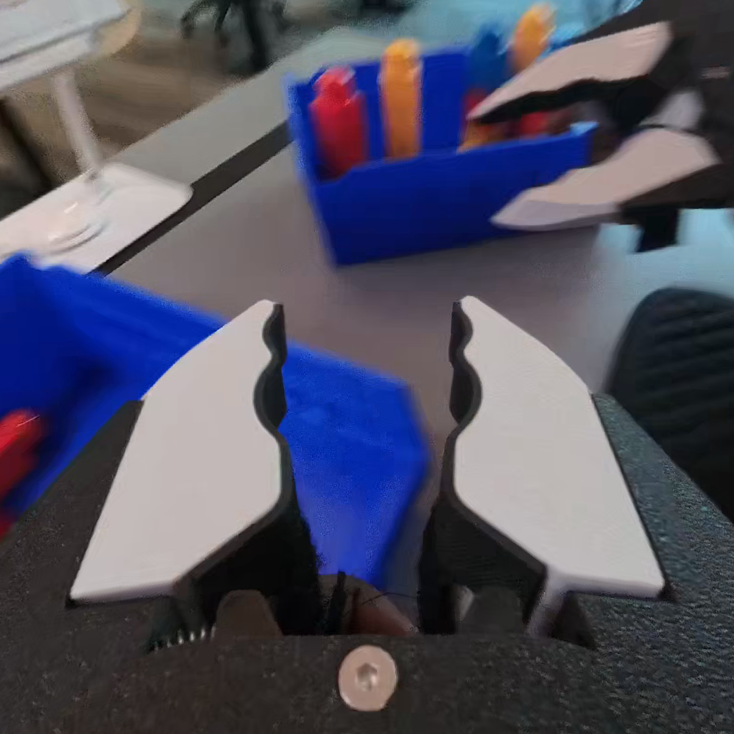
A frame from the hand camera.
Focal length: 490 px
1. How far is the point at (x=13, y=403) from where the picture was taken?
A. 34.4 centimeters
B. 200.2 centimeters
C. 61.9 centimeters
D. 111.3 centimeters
A
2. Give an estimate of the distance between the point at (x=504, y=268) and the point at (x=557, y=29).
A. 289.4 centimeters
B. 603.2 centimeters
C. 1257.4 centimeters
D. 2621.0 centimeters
A
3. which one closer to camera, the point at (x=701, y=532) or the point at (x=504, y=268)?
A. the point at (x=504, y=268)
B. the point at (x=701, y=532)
B
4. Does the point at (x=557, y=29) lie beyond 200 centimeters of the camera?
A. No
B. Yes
B
